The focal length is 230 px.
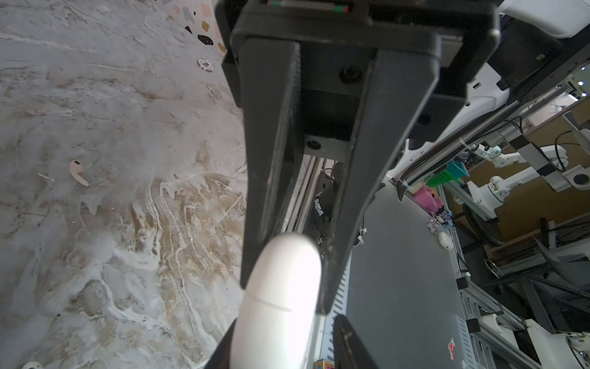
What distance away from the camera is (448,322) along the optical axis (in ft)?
1.813

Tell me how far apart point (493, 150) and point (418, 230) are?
640 mm

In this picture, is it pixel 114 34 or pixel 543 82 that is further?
pixel 114 34

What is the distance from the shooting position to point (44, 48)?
372mm

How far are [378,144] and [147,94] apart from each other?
1.594 feet

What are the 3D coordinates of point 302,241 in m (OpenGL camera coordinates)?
(0.002, -0.017, -0.073)

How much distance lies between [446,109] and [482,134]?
2.246 ft

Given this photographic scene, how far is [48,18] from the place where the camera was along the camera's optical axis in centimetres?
40.8

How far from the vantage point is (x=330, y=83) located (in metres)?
0.094

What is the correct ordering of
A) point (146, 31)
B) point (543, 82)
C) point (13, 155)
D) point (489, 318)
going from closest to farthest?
point (13, 155)
point (543, 82)
point (146, 31)
point (489, 318)

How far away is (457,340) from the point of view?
0.535 meters

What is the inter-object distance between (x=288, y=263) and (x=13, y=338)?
0.302 meters

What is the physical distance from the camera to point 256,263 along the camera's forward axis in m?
0.070

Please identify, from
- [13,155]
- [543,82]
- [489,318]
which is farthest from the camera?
[489,318]

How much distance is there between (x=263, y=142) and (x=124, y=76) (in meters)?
0.486

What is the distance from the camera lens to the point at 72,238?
258 mm

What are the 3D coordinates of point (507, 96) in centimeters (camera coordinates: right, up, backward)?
(28.6, 10.9, -33.2)

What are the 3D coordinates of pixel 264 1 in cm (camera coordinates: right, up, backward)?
(-1.2, 6.4, -9.3)

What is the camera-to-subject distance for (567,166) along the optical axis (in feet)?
1.990

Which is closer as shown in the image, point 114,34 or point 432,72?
point 432,72

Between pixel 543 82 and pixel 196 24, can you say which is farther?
pixel 196 24

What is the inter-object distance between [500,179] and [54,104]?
1.564m

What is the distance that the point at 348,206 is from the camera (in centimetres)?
7.5
